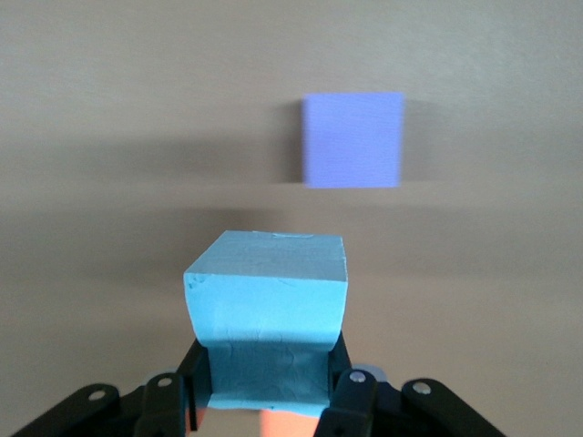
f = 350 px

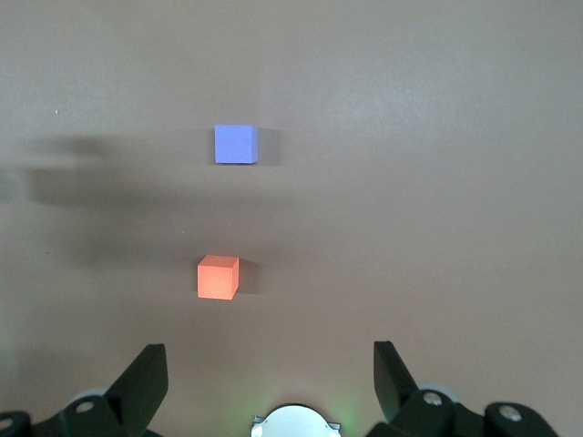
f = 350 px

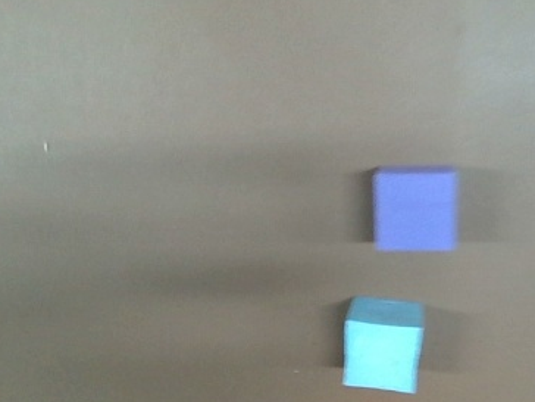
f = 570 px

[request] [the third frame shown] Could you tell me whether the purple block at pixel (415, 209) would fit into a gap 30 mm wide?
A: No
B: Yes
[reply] A
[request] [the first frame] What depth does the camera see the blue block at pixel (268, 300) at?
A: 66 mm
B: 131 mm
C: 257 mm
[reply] B
